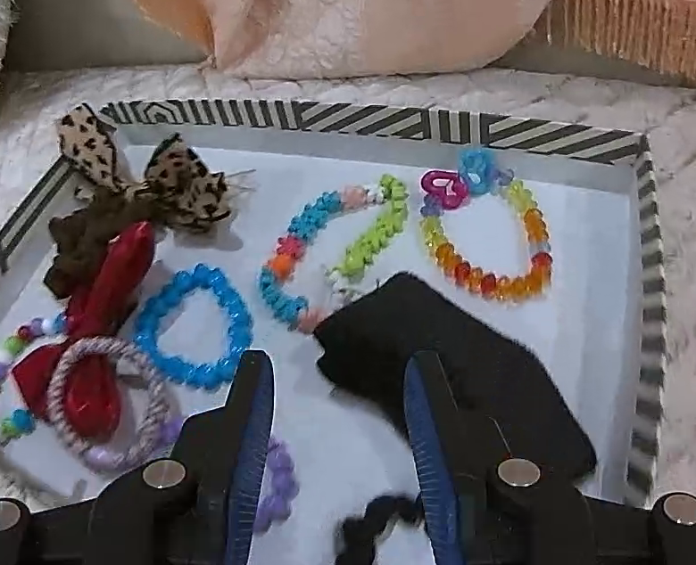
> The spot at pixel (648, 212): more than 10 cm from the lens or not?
Yep.
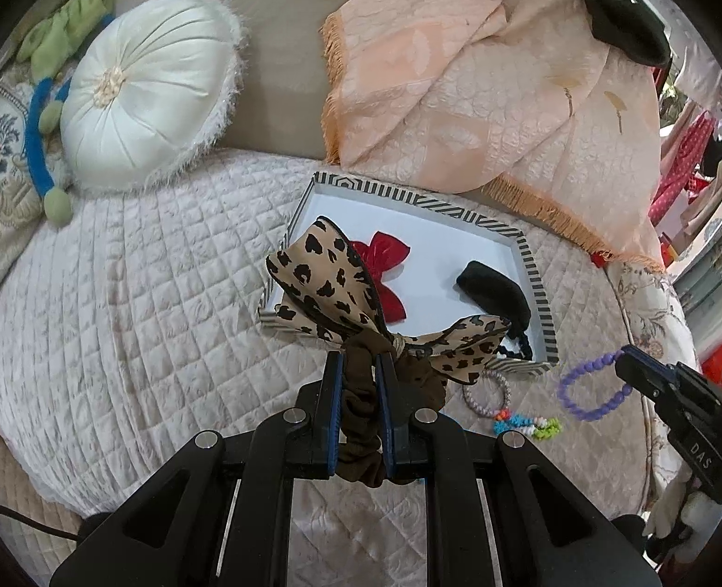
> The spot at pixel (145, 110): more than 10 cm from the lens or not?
Yep.
